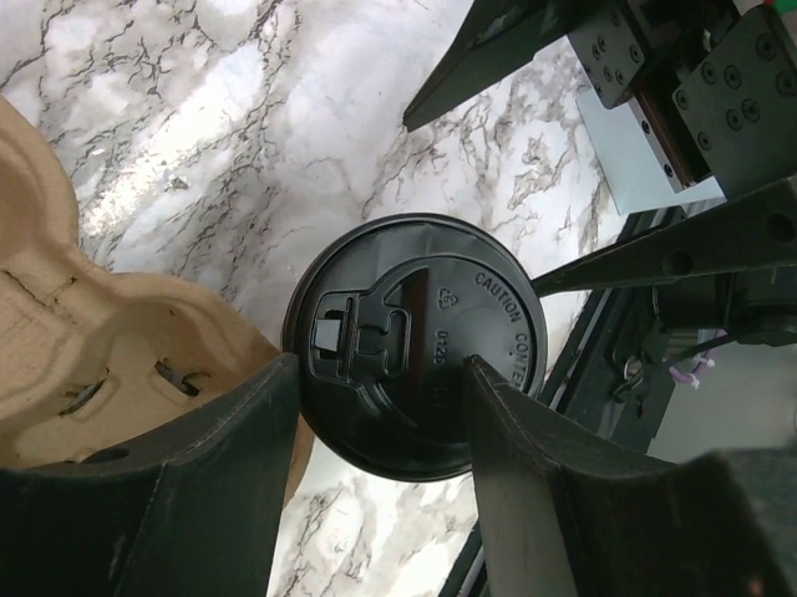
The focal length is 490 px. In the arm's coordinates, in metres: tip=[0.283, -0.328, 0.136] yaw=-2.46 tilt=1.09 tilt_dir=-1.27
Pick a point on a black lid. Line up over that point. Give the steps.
Black lid: at (416, 292)
Spot straight below the gripper: (381, 365)
Offset right in the image ≈ 0.010 m
Offset up in the image ≈ 0.023 m
Image right, in the arm's axes = (cos(yaw), sin(yaw)) = (cos(-2.46), sin(-2.46)) = (-0.777, -0.630)
Image up, in the arm's axes = (-sin(yaw), cos(yaw)) = (0.630, -0.777)
Move = offset right × image right + offset up × image up = 0.010 × (-0.777, -0.630) + 0.023 × (0.630, -0.777) = (0.007, -0.024) m
New position = tip + move = (0.283, -0.328) + (0.007, -0.024) = (0.290, -0.352) m
Length of the move = √(0.007² + (-0.024)²) = 0.025 m
Lined up before the move (within 0.02 m)? 0.025 ≥ 0.02, so no
